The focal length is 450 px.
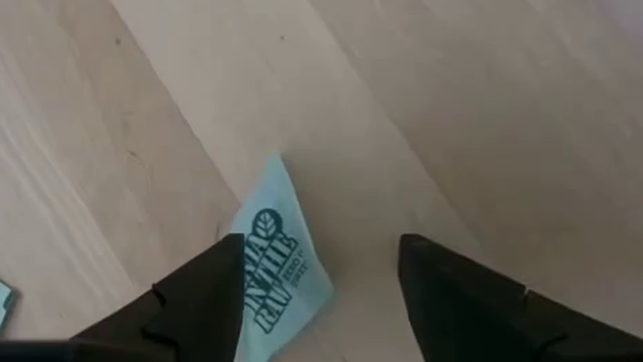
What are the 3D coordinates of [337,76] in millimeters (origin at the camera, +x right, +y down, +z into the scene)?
(4, -25, 106)

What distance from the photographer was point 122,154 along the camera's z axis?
0.125 metres

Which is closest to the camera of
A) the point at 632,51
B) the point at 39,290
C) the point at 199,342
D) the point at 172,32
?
the point at 199,342

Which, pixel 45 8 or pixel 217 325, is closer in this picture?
pixel 217 325

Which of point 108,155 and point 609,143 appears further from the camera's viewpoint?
point 108,155

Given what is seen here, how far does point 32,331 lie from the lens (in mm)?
144

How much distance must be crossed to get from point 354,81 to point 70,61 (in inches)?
3.41

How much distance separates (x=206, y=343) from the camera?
0.227 ft

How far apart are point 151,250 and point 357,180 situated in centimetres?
6.5

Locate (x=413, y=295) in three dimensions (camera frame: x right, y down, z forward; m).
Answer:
(0.020, 0.025, 0.100)

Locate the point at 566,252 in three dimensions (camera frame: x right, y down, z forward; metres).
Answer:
(0.051, 0.015, 0.098)

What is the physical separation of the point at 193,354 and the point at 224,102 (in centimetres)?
6.9

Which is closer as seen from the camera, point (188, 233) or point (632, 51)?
point (632, 51)

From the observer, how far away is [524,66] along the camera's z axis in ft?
0.314

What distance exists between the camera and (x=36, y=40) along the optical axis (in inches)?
5.04

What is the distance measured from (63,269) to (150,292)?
87mm

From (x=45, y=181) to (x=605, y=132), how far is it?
151 millimetres

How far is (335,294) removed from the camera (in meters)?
0.113

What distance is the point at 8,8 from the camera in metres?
0.129

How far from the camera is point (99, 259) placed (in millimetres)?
132

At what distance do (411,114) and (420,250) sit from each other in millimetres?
30

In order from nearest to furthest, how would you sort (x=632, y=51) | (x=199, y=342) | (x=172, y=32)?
(x=199, y=342) → (x=632, y=51) → (x=172, y=32)

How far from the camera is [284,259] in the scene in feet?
0.370
